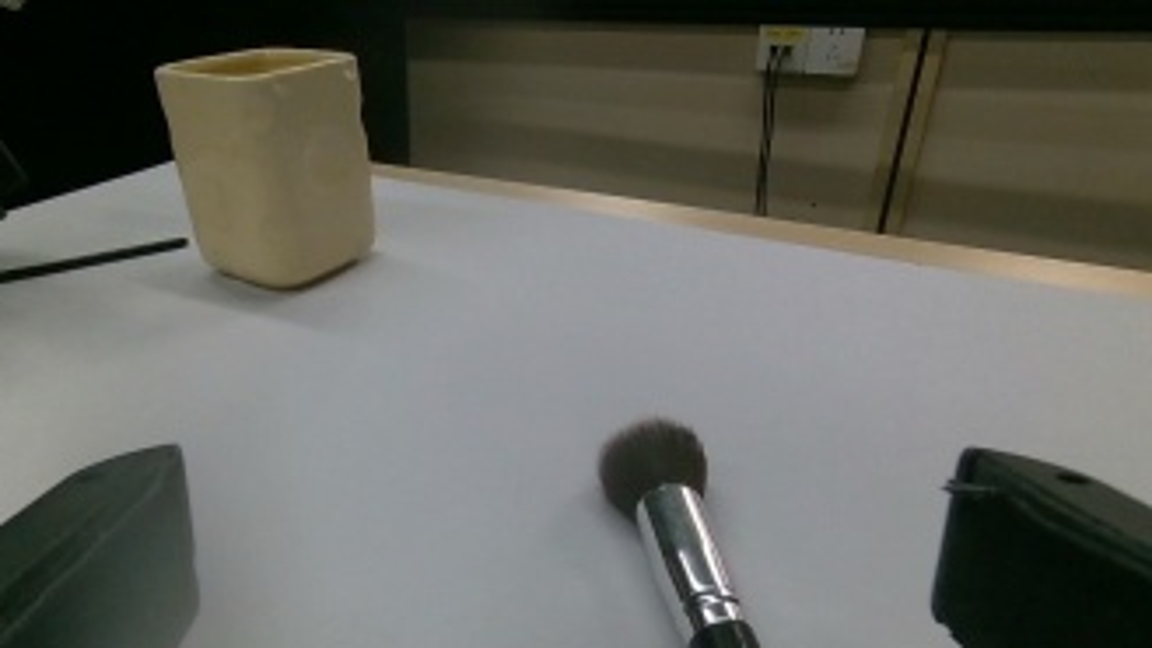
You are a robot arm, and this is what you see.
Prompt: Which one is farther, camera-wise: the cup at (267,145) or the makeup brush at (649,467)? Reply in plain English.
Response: Out of the cup at (267,145) and the makeup brush at (649,467), the one further from the camera is the cup.

